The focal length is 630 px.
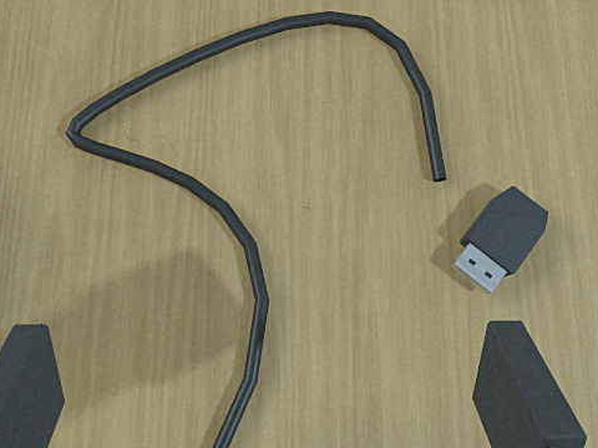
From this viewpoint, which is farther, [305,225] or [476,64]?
[476,64]

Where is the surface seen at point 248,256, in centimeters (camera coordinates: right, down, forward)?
(-1.5, 1.0, 19.0)

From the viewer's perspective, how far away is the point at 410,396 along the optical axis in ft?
0.622

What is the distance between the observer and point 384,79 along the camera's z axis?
0.700 feet

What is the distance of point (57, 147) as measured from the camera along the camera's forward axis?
0.639 feet

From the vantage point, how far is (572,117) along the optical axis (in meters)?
0.218

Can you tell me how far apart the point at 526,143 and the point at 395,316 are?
0.074 meters

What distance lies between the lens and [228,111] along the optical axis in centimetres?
20.4

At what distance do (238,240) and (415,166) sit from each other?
0.063 meters

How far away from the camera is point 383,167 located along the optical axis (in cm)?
20.6

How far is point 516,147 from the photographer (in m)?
0.213

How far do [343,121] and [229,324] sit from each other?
7.5 cm

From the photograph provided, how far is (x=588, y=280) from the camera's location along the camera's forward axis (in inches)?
8.07

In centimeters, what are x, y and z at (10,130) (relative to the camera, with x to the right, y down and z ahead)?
(-9.0, -2.9, 19.4)

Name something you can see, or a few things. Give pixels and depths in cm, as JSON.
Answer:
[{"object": "plug", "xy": [500, 239], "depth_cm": 19.6}]
